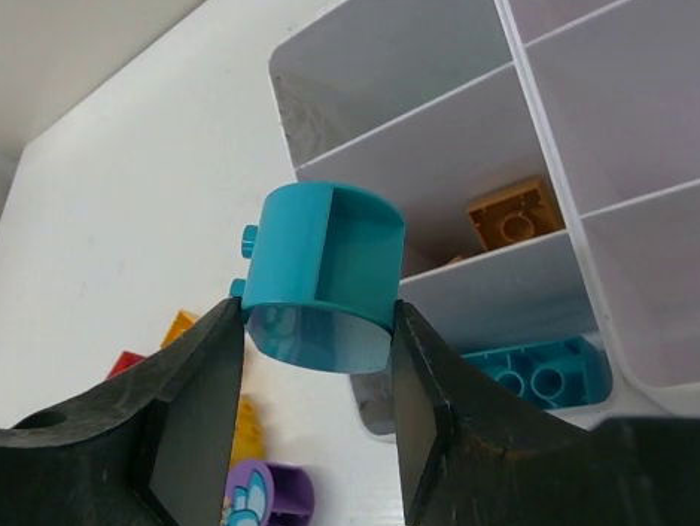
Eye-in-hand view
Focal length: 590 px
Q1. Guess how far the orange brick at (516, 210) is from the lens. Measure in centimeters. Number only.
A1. 23.4

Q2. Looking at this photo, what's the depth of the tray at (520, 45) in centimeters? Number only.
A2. 17.6

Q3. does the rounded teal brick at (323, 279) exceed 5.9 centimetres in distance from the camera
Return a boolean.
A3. true

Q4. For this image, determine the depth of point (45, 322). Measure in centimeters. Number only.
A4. 59.3

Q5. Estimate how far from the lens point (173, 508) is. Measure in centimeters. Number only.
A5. 8.0

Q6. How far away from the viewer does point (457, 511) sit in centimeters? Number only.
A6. 5.4

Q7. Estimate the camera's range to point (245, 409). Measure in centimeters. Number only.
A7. 35.1

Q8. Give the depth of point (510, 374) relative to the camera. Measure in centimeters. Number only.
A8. 24.1

